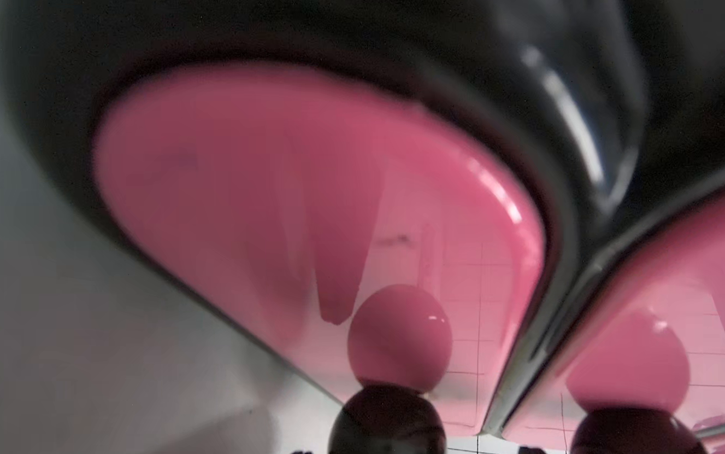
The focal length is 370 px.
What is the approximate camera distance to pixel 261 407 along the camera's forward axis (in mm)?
93

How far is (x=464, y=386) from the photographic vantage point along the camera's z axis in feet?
0.283

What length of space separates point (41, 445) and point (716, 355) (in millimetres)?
100

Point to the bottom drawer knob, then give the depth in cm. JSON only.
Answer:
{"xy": [387, 452], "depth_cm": 7.9}

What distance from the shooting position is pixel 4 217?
0.044 m

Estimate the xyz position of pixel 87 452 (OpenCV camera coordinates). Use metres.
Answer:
(-0.036, 0.028, 0.050)

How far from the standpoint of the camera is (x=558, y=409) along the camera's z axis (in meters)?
0.091

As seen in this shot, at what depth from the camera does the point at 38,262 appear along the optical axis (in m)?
0.046

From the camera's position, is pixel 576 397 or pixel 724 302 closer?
pixel 724 302

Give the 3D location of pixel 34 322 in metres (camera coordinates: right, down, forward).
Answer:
(-0.037, 0.010, 0.045)

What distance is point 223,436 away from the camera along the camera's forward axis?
3.08 inches

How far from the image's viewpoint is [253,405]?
0.295ft

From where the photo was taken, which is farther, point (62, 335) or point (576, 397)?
point (576, 397)

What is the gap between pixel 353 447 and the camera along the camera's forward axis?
82 millimetres

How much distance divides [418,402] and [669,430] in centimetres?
6.0

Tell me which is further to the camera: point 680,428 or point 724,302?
point 680,428
